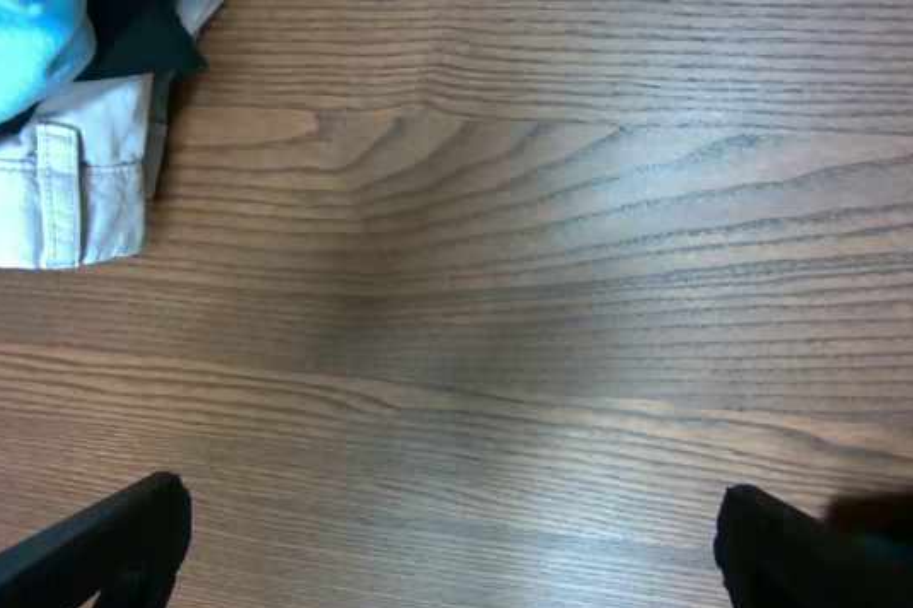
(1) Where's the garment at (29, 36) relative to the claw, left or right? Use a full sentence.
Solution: Compared with the jaws, the garment at (29, 36) is off to the left.
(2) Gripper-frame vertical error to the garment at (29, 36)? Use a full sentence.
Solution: In the end effector frame, the vertical misalignment between the approach axis and the garment at (29, 36) is 7.3cm up.
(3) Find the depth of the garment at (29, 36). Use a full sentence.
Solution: From the viewpoint of this photo, the garment at (29, 36) is 15.2cm away.
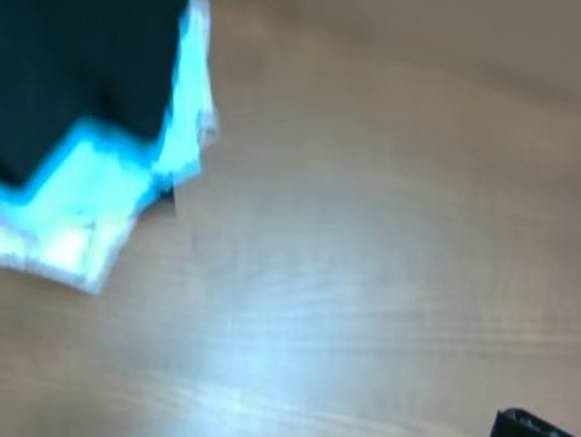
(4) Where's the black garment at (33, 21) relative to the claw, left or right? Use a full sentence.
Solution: Compared with the jaws, the black garment at (33, 21) is off to the left.
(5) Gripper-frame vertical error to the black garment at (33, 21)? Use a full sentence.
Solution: In the end effector frame, the vertical misalignment between the approach axis and the black garment at (33, 21) is 4.1cm up.
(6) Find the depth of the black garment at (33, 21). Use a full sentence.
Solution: From the viewpoint of this photo, the black garment at (33, 21) is 32.2cm away.
